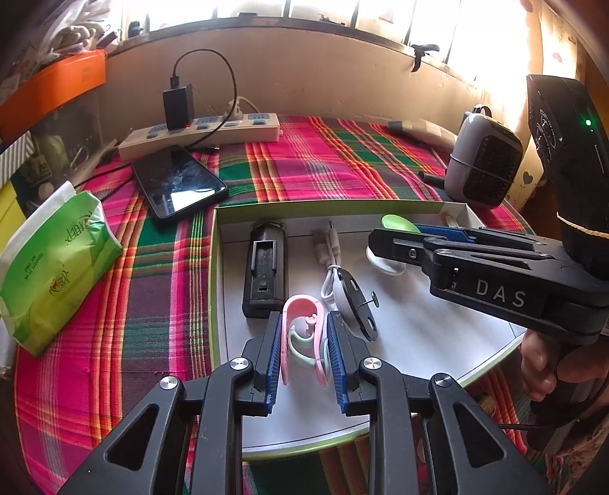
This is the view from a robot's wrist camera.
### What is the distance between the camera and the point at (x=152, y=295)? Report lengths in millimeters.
139 mm

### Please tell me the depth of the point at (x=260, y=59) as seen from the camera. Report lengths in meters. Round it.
0.32 m

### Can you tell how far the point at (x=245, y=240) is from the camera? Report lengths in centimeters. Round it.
17 cm

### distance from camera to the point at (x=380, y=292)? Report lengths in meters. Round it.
0.16 m

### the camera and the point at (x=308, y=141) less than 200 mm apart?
nope

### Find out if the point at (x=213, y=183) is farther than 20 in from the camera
nope

